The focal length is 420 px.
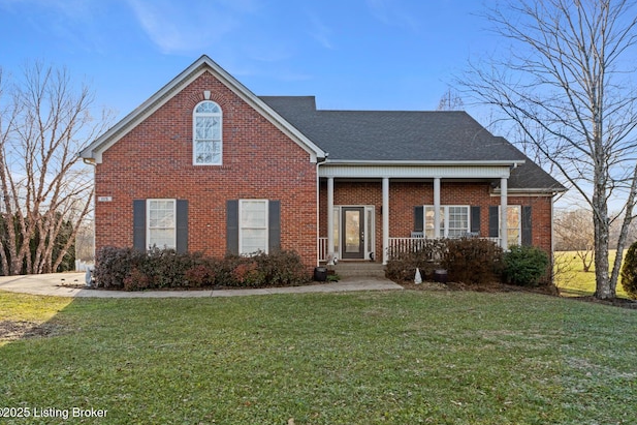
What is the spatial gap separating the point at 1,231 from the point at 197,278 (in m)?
15.3

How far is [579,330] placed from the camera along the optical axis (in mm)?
6924

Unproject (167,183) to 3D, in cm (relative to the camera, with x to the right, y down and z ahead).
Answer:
(-466, -89, 1293)

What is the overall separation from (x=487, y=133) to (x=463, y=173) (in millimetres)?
3250

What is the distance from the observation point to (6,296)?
414 inches

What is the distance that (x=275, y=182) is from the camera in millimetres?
13151

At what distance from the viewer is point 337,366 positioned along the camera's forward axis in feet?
16.0

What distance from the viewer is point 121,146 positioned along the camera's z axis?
42.1 feet

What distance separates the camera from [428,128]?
1740cm

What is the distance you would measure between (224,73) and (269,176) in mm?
3404

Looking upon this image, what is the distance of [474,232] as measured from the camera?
1604 cm

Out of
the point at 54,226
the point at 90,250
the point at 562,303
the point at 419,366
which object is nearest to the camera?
the point at 419,366

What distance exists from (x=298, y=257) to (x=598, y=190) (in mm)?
8976

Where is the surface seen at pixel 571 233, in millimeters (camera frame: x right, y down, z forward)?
(13507, 1102, 22168)

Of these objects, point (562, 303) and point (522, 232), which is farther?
point (522, 232)

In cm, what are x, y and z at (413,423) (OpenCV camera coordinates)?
(79, 175, 346)

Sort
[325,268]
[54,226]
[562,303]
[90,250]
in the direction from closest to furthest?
[562,303] < [325,268] < [54,226] < [90,250]

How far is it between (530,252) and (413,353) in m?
9.64

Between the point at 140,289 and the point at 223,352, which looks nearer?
the point at 223,352

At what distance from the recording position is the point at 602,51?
11.9 m

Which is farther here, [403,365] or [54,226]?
[54,226]

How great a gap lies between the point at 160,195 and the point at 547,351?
36.3ft

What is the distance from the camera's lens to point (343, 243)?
53.0ft
